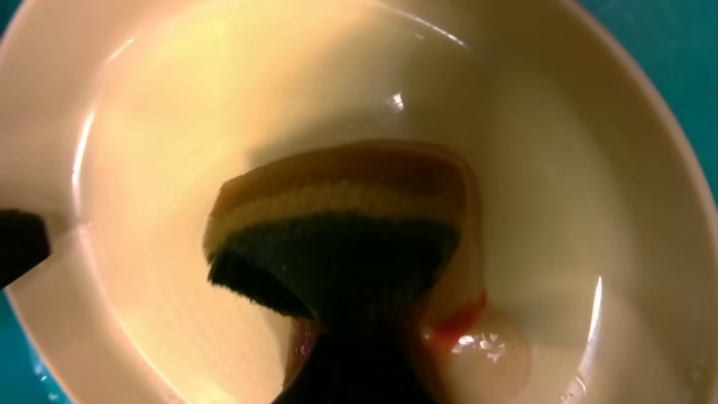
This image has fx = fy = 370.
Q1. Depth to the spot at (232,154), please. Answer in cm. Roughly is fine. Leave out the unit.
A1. 10

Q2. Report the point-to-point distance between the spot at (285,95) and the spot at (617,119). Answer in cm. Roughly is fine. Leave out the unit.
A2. 7

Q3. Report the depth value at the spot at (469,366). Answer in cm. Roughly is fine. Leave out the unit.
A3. 10

